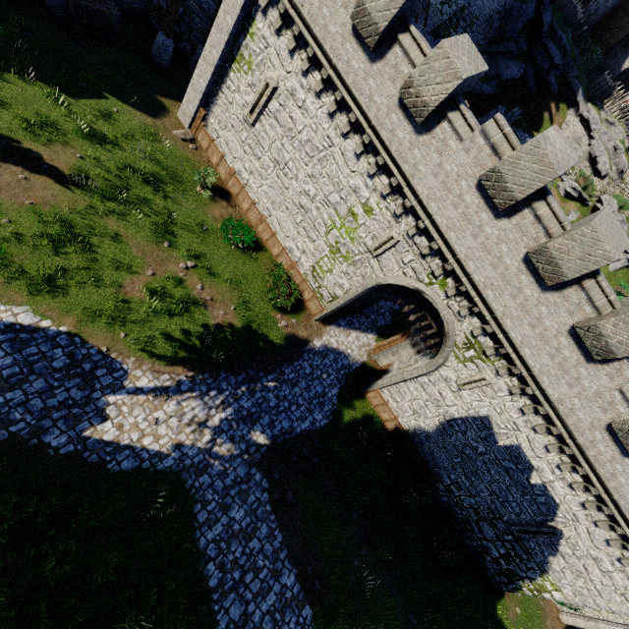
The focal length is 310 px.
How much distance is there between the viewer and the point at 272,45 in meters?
13.4

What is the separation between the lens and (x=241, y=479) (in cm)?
1186

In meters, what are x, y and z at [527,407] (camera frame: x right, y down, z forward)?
(8.96, 3.91, 13.25)

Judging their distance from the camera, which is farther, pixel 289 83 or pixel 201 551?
pixel 289 83

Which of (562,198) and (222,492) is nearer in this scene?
(222,492)

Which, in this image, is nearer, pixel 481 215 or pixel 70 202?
pixel 481 215

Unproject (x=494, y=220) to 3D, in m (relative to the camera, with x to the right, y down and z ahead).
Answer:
(6.28, -3.27, 10.95)

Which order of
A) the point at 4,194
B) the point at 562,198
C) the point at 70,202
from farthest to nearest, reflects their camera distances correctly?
1. the point at 562,198
2. the point at 70,202
3. the point at 4,194

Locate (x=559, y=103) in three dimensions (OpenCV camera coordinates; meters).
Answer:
(27.34, -23.50, 35.06)

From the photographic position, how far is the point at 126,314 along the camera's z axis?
11.7 metres

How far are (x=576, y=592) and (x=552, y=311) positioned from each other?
15.4 meters

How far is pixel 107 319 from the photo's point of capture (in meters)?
11.2

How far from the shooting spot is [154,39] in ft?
60.7

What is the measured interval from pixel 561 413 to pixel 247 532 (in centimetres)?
1259

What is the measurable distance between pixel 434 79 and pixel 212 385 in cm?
1327

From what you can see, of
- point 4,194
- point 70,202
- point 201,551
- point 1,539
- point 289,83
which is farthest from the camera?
point 289,83

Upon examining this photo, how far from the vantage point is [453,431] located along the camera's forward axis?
16.0 metres

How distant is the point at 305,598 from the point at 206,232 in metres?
15.5

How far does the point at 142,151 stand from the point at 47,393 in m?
11.4

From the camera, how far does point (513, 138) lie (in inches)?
387

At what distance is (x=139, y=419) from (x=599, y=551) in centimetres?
2039

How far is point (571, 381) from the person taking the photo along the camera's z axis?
11.6 metres

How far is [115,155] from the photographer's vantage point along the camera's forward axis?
543 inches
